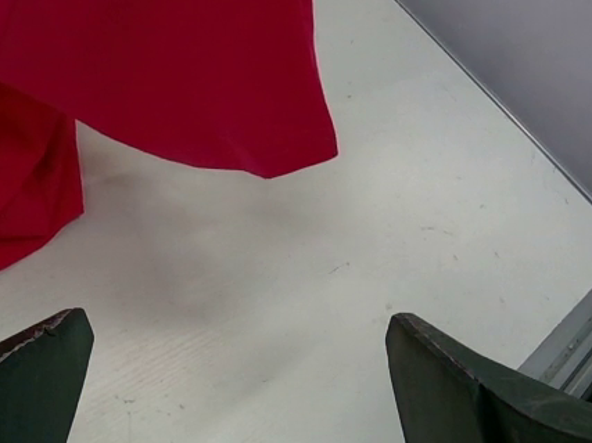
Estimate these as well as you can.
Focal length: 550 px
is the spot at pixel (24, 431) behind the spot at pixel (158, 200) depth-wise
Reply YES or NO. NO.
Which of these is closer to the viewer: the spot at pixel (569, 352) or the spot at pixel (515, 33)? The spot at pixel (569, 352).
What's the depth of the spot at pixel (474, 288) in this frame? 49.9 cm.
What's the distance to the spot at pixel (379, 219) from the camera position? 49.9 cm.
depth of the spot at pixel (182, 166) 44.3 cm.
